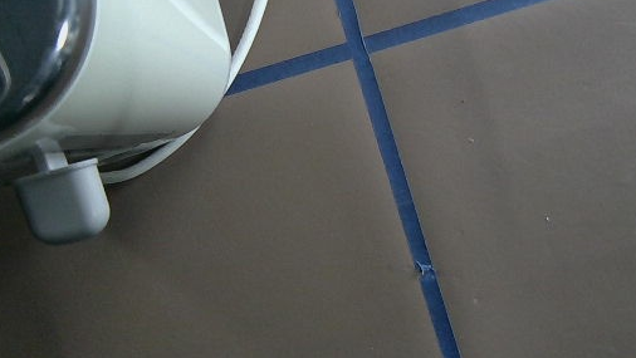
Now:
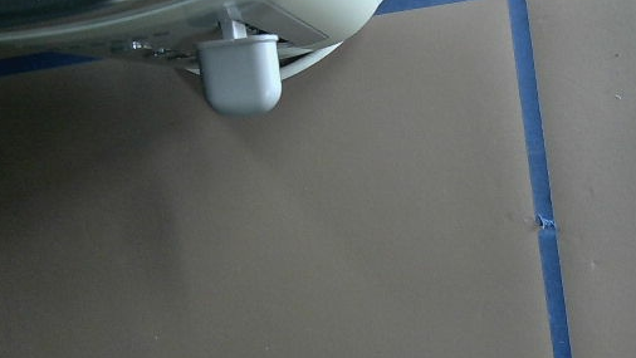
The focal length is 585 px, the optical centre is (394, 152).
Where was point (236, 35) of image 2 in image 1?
[52, 167]
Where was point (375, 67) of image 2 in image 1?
[236, 145]
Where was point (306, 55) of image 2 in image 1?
[164, 146]
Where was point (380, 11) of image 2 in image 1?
[232, 91]
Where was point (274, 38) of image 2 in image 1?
[93, 162]
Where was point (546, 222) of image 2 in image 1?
[425, 268]
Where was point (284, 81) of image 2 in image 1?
[148, 172]
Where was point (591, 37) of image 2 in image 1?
[437, 87]
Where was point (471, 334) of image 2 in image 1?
out of view
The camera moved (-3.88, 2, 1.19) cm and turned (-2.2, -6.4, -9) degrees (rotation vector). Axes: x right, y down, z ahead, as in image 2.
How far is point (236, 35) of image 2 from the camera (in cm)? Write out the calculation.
Match in image 1: (52, 167)
Lens distortion: small
With the camera's turn undone = (52, 167) rotated by (2.2, 6.4, 9) degrees = (137, 99)
Parallax in x = 137 - 236 = -99 px
Pixels from centre = 137 - 394 = -257 px
Depth = (focal length * move right - pixels from centre * move ahead) / parallax = (585 * (-3.88) - (-257) * 1.19) / (-99) = (-2269.8 - (-305.83)) / (-99) = -1963.97 / (-99) = 19.8 cm
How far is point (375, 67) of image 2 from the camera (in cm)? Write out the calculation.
Match in image 1: (236, 145)
Lens distortion: small
With the camera's turn undone = (236, 145) rotated by (2.2, 6.4, 9) degrees = (309, 104)
Parallax in x = 309 - 375 = -66 px
Pixels from centre = 309 - 394 = -85 px
Depth = (focal length * move right - pixels from centre * move ahead) / parallax = (585 * (-3.88) - (-85) * 1.19) / (-66) = (-2269.8 - (-101.15)) / (-66) = -2168.65 / (-66) = 32.9 cm
